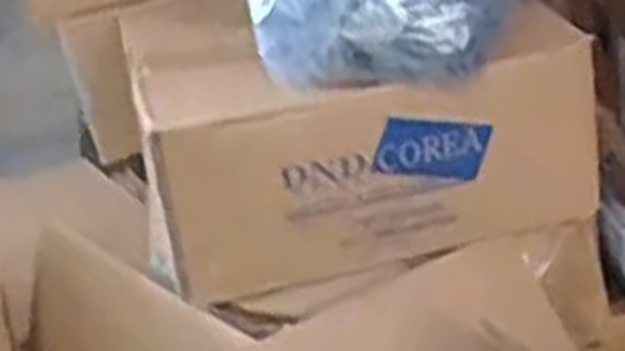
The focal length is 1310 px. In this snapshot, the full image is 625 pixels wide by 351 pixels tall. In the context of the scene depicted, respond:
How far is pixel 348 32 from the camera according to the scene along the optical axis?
0.903m

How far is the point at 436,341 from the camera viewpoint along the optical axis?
96.4 centimetres

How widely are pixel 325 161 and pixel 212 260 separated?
0.117 metres

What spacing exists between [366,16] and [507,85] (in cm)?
11.9

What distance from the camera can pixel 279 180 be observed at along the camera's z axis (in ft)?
3.037

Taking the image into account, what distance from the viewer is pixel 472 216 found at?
3.179ft

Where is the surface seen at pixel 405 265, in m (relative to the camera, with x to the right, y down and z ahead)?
(0.068, 0.066, 0.964)

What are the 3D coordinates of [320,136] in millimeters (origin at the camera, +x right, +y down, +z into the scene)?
(6, -27, 910)

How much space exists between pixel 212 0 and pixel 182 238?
0.886 ft

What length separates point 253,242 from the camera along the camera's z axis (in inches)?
37.64

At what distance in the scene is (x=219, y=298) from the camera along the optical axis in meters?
0.985

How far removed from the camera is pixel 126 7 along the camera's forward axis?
3.808 ft

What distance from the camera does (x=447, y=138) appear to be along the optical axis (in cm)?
93.3

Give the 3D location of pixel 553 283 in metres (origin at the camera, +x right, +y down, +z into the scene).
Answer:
(0.192, 0.086, 1.040)

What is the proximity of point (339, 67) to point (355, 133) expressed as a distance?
4.8 centimetres

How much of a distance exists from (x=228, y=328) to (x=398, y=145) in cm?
19.8

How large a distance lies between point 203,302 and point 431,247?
0.176 m

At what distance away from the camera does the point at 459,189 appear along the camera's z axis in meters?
0.956
